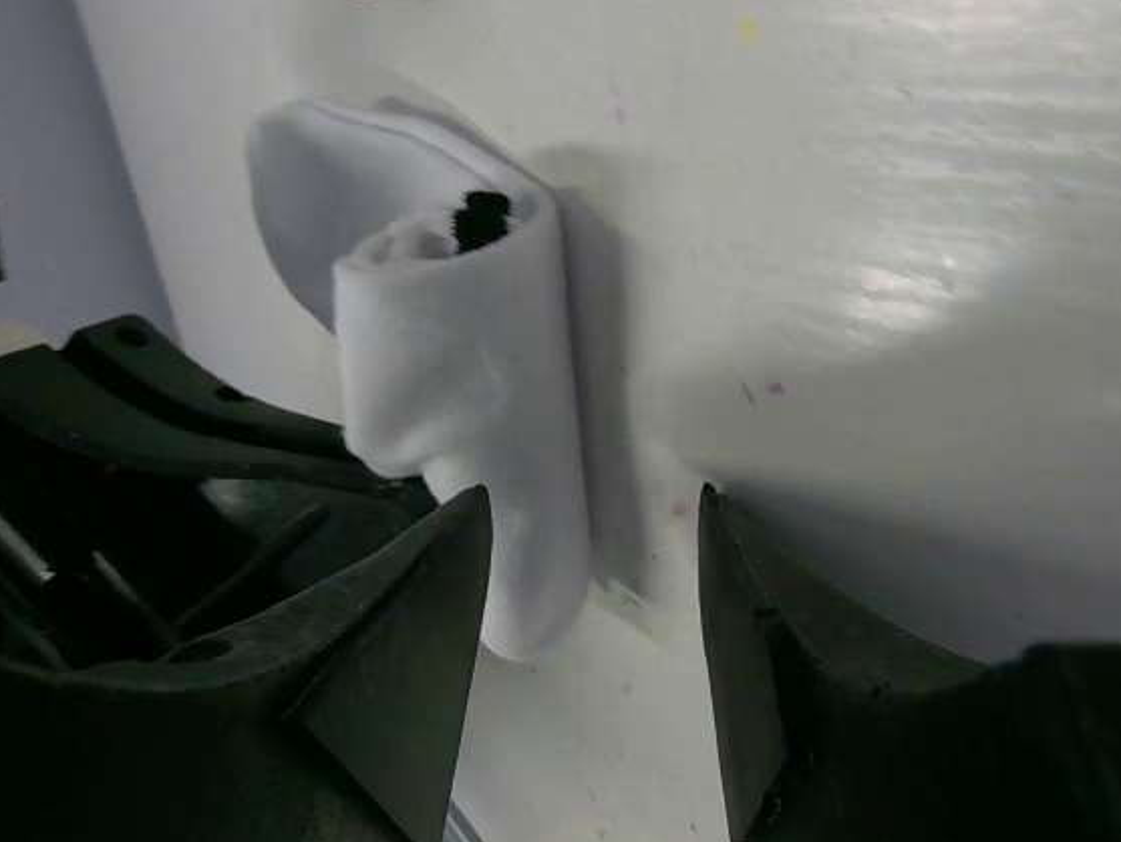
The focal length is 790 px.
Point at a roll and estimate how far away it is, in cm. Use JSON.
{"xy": [463, 365], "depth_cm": 14.9}
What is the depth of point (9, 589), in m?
0.185
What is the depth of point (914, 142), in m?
0.097
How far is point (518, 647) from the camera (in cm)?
17.6
